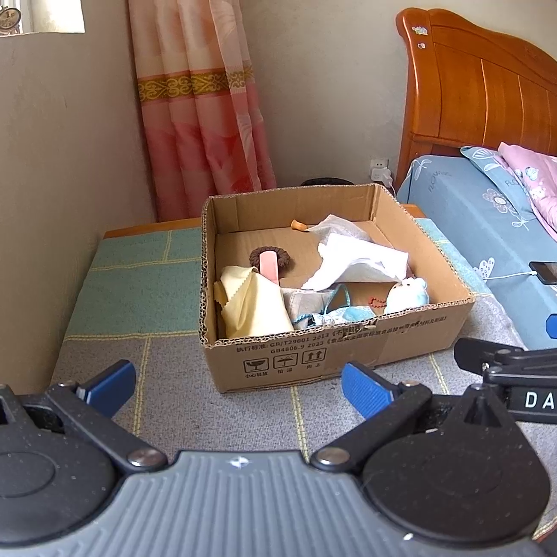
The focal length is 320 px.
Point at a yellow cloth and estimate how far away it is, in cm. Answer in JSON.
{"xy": [250, 300], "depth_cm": 31.5}
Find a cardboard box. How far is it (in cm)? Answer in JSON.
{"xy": [241, 223], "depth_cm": 44.1}
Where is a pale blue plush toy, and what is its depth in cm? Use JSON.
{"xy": [408, 294], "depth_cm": 27.7}
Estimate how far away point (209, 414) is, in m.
0.27
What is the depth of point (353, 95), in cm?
102.3
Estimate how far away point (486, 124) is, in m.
0.87
